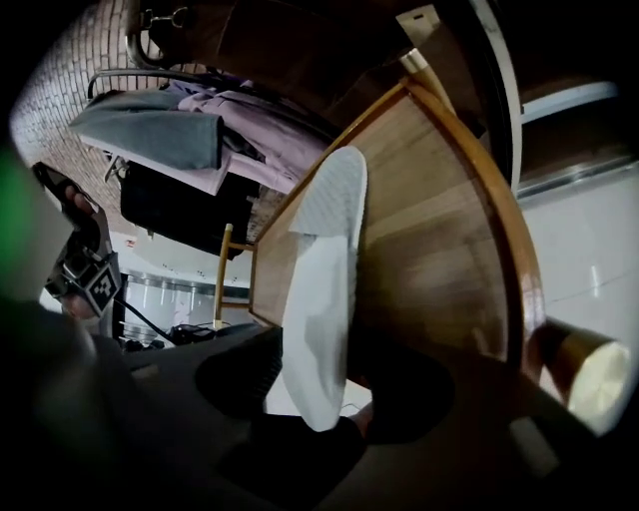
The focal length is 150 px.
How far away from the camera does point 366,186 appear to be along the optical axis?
0.15 meters

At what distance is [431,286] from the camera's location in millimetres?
89

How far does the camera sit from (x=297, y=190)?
0.983ft

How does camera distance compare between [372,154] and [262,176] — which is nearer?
[372,154]

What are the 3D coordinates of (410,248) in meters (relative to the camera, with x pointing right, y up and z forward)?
(0.069, 0.004, 0.106)

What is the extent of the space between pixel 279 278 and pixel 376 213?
266 mm

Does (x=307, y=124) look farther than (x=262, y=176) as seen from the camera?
No

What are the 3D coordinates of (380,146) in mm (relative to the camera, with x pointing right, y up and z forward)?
(67, 121, 142)

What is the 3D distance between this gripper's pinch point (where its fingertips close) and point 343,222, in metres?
0.10

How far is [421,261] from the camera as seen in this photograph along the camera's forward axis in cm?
9.8

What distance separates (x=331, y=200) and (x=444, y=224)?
10.7cm

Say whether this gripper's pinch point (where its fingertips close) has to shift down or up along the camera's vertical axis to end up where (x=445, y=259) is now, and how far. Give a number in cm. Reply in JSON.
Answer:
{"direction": "up", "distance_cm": 4.9}

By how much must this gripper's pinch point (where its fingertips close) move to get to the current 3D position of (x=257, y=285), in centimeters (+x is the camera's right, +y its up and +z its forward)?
(-20.8, -5.6, 37.4)

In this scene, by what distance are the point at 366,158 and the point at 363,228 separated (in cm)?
9.0

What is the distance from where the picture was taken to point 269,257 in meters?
0.41

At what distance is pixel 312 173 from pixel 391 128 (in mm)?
155

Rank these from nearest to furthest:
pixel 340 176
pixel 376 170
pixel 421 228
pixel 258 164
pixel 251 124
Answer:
1. pixel 421 228
2. pixel 376 170
3. pixel 340 176
4. pixel 251 124
5. pixel 258 164

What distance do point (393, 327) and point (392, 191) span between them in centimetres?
11.8

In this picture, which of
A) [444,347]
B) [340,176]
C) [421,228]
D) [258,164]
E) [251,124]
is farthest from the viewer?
[258,164]

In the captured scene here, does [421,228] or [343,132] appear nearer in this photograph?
[421,228]

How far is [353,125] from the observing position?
0.17m

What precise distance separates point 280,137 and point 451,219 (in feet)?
1.19

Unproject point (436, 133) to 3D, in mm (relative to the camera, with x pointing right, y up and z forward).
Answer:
(99, 104, 90)

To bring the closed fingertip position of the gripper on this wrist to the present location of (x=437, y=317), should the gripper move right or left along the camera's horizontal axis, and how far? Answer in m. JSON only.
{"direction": "right", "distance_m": 0.085}

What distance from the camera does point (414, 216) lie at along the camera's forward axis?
0.347 feet

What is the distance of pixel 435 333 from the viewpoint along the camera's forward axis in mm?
80

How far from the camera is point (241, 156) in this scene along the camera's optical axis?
33.5cm
